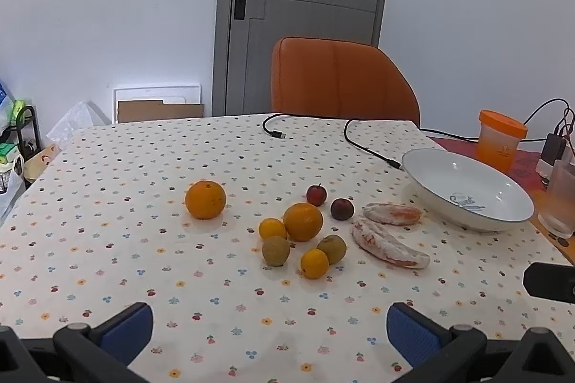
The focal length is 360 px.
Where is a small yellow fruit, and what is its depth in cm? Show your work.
Location: (313, 263)
Edges: (311, 249), (318, 277)
Apparent size = √((318 − 311)² + (277 − 249)²) = 29 px
Real size ≈ 2.5 cm
Depth = focal length × real size / apparent size = 360 × 2.5 / 29 = 31.0 cm
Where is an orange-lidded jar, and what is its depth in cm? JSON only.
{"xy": [502, 131], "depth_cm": 53.3}
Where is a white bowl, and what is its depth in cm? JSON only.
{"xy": [465, 190], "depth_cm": 48.5}
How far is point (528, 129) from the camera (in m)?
0.898
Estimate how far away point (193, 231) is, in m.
0.356
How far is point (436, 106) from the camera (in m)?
1.374
